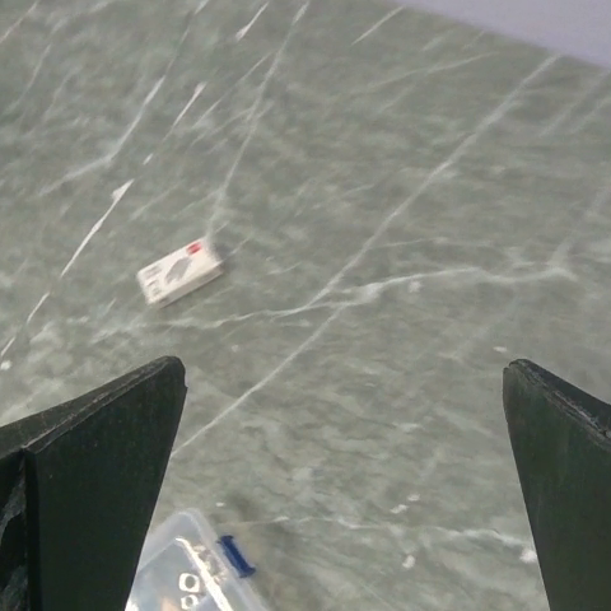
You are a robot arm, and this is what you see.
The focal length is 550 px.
Q: From the tips of the fingers, how far forward along the approach axis is the small white staple box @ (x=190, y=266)?
A) 205 mm B) 100 mm C) 422 mm D) 49 mm
A: A
Q: can u tell if the small white staple box is left or right of gripper
A) left B) right
A: A
